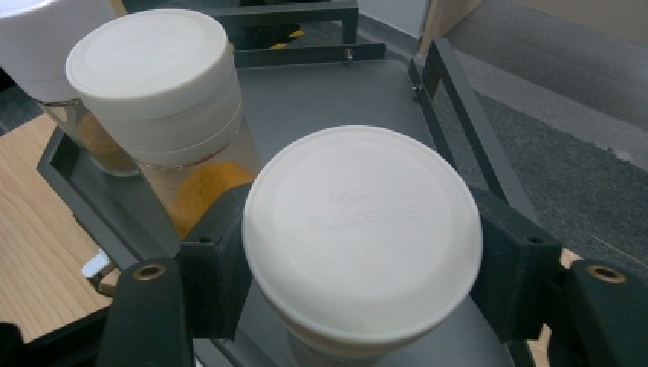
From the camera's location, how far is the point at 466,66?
156.6 cm

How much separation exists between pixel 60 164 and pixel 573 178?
1463 mm

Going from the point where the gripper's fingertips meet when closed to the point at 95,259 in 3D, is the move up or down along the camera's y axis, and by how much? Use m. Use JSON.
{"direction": "down", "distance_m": 0.047}

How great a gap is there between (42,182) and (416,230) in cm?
51.3

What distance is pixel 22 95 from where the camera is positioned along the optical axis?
1.432 meters

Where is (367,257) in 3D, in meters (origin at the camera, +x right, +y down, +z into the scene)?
(0.010, 0.016, 0.071)

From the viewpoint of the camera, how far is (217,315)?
7.4 centimetres

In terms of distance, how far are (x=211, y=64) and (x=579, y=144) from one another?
61.81 inches

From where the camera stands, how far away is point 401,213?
7.6cm

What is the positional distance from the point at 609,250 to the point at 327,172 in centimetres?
134.8

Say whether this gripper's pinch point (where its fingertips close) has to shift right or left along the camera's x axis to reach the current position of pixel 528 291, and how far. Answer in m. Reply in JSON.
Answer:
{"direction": "right", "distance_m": 0.035}

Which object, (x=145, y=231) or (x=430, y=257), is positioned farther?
(x=145, y=231)

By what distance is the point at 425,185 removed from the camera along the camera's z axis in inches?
3.13

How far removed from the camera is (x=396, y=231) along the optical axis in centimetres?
7.4

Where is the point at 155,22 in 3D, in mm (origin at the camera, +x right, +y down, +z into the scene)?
(-67, -65, 132)

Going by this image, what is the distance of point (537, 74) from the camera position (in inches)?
59.86

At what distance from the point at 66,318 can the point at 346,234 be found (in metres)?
0.381

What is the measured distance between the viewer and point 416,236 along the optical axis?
0.074m

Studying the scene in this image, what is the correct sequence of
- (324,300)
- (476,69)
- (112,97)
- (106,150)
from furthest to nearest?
(476,69), (106,150), (112,97), (324,300)

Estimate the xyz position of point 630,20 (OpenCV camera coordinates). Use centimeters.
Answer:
(96.1, -51.3, 103.5)

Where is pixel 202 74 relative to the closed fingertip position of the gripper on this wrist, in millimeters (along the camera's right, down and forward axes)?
(-51, -47, 3)

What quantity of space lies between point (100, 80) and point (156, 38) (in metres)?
0.027

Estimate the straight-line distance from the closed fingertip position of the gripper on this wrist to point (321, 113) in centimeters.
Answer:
20.2

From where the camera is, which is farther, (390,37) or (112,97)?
(390,37)

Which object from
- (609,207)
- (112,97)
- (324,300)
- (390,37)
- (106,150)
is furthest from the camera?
(390,37)

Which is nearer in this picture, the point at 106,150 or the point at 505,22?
the point at 106,150

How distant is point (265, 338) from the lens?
7.71 inches
